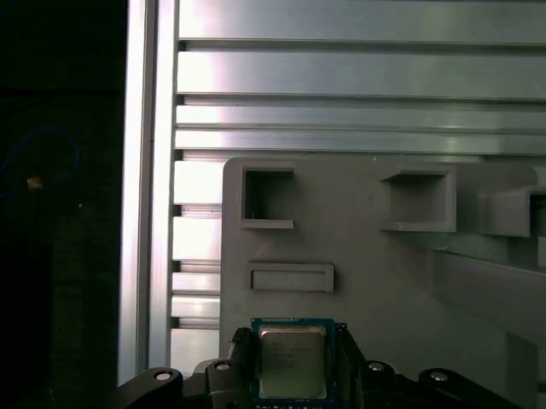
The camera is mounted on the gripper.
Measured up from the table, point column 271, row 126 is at 0.0 centimetres.
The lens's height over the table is 23.6 centimetres.
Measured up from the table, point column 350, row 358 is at 10.9 centimetres.
